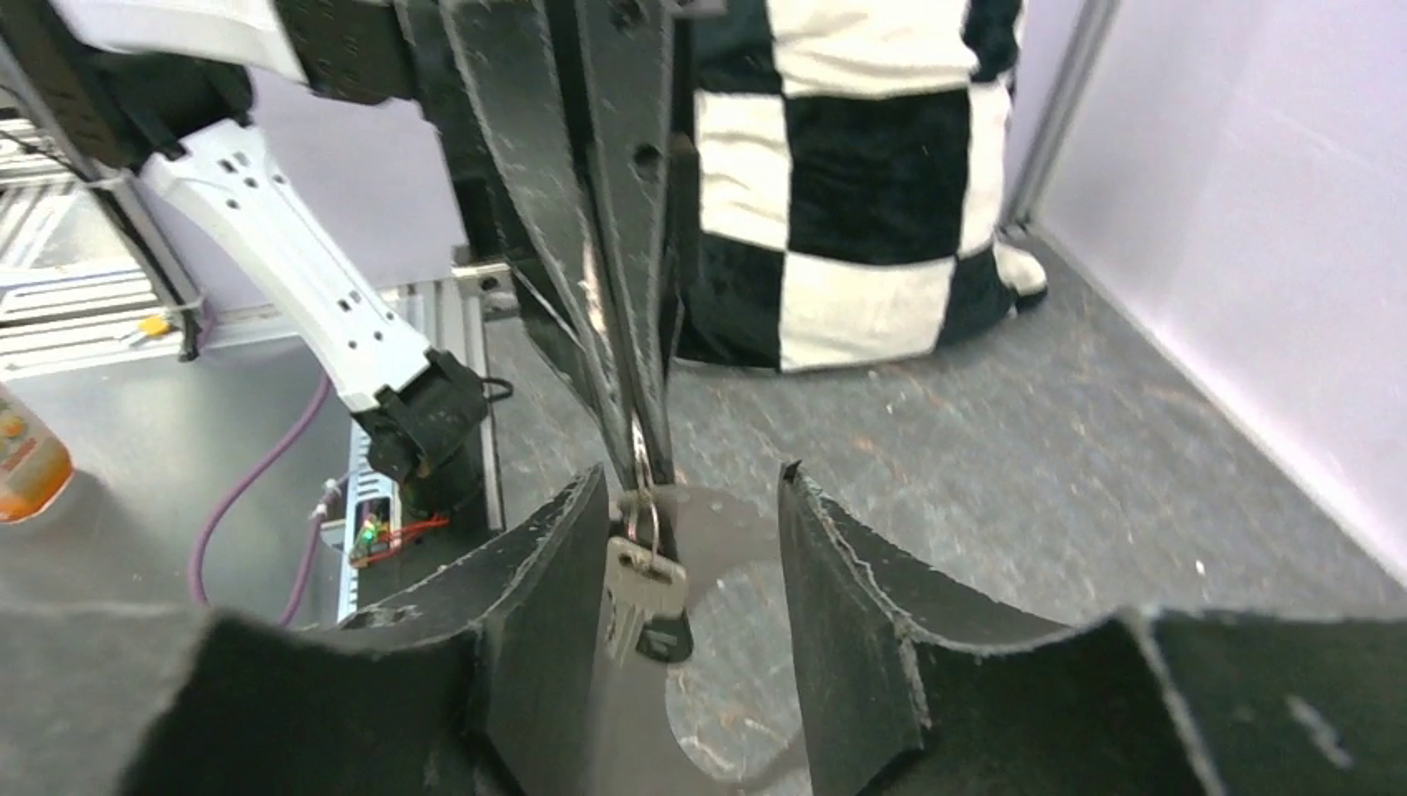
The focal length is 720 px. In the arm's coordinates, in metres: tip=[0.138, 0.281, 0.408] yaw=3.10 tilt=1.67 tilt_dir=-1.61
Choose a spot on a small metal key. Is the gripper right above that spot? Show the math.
Small metal key: pixel (634, 594)
Going straight down, the gripper lands at: (689, 593)
Offset right in the picture ≈ -0.014 m
Offset up in the picture ≈ -0.001 m
Picture right, in the arm's axes = (cos(yaw), sin(yaw)) = (cos(3.10), sin(3.10)) = (-0.999, 0.042)
Picture up, in the arm's axes = (-sin(yaw), cos(yaw)) = (-0.042, -0.999)
Move = offset right * picture right + offset up * picture up = -0.014 * (-0.999, 0.042) + (-0.001) * (-0.042, -0.999) = (0.014, 0.000) m
Target = tip + move = (0.138, 0.281) + (0.014, 0.000) = (0.152, 0.281) m
Length of the move = sqrt(0.014^2 + 0.000^2) = 0.014 m
Lined up (within 0.02 m)? 0.014 < 0.02, so yes
